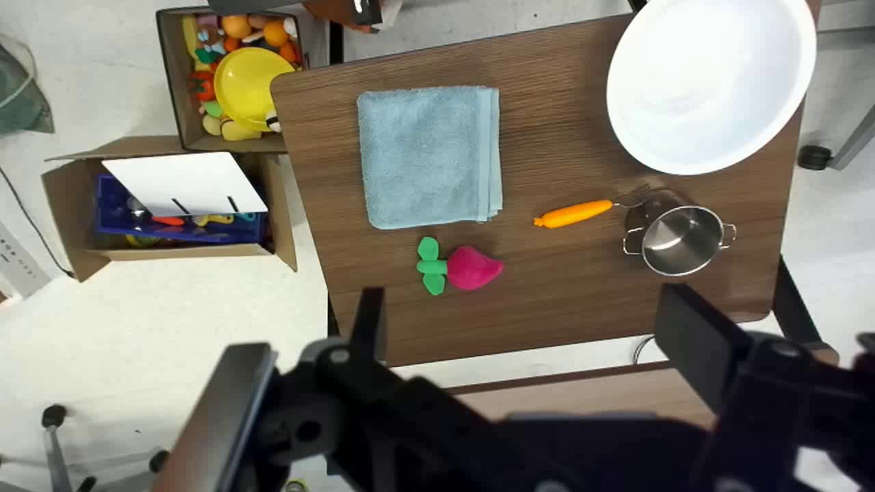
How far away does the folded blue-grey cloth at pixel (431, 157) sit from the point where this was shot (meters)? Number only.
0.612
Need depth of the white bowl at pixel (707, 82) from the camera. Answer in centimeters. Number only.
58.5
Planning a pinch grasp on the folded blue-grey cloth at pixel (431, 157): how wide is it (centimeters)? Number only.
17.0
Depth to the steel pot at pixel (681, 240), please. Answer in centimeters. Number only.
64.2
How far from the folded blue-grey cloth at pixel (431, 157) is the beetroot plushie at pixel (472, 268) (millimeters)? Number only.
154
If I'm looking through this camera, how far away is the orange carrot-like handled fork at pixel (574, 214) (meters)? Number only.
0.647
